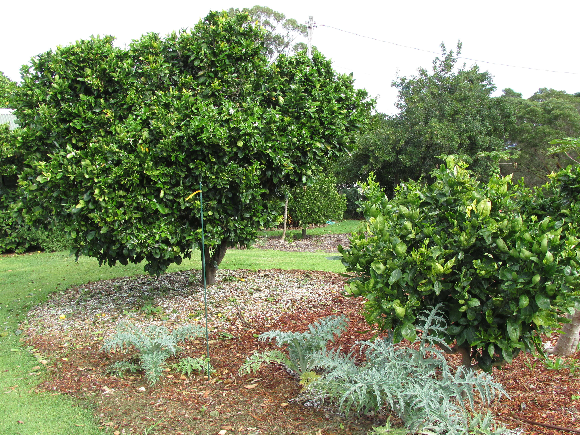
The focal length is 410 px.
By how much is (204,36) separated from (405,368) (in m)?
4.31

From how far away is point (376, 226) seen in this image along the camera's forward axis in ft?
9.34

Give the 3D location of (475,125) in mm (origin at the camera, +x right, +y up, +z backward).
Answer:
(8099, 4039, -18112)

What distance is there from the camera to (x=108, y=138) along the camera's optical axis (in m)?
4.56

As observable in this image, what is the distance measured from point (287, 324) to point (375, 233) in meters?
2.18

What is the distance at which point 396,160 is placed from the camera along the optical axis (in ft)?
66.0

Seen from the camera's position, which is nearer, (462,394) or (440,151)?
(462,394)

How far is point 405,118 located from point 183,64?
16.3 m

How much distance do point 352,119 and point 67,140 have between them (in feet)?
11.6

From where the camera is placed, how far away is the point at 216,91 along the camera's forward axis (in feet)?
16.4

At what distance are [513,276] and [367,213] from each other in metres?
1.05

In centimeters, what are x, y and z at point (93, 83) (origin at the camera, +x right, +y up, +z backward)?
(-227, 155, -468)

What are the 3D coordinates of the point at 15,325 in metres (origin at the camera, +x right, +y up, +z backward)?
(-3.58, -1.40, -5.20)

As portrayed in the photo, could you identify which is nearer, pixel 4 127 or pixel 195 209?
pixel 195 209

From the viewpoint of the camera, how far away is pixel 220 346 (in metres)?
4.12

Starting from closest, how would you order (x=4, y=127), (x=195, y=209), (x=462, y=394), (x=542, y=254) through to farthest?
(x=542, y=254)
(x=462, y=394)
(x=195, y=209)
(x=4, y=127)

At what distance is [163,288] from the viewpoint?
6231 millimetres

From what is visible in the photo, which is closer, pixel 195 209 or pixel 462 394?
pixel 462 394

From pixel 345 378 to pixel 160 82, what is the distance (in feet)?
13.5

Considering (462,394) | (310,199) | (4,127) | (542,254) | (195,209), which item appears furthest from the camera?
(310,199)

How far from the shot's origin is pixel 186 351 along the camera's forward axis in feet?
13.2

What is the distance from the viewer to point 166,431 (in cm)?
275

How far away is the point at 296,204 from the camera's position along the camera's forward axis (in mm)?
16323
